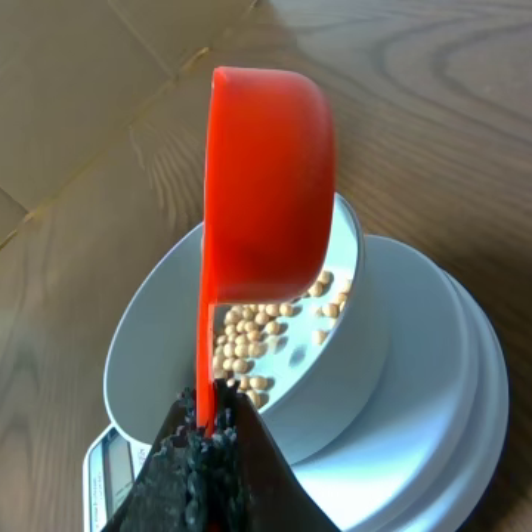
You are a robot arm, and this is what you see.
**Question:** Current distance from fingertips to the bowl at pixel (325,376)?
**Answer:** about 57 millimetres

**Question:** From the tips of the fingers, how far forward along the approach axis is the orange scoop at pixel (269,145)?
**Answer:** about 28 millimetres

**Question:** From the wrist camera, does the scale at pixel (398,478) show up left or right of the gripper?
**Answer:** right

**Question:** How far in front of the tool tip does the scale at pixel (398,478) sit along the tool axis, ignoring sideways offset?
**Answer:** about 34 millimetres

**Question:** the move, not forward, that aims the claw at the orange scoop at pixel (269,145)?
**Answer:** right 15 millimetres, up 52 millimetres

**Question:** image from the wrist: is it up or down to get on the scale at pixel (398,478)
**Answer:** down

